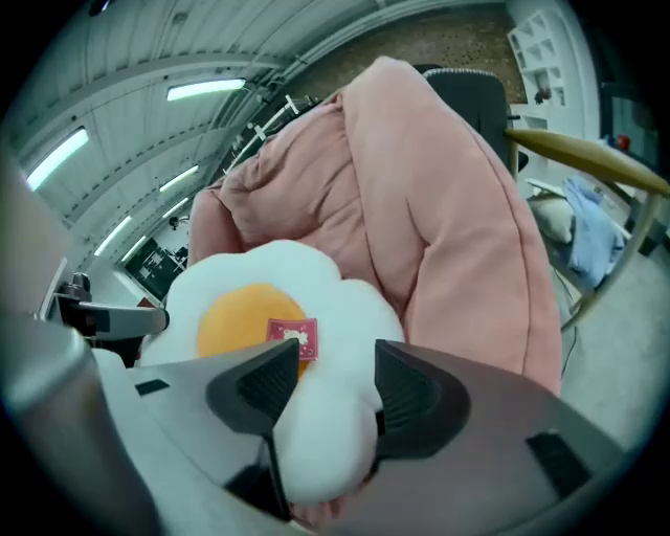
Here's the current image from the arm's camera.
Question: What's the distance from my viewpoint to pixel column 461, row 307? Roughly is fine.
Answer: 10 cm

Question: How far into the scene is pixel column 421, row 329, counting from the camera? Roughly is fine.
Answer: 12 cm

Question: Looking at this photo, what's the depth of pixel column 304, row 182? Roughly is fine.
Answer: 26 cm

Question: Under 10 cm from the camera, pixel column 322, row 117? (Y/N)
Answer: N

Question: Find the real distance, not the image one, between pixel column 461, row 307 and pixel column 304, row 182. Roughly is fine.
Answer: 29 cm

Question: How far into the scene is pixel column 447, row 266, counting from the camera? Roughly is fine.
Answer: 11 cm

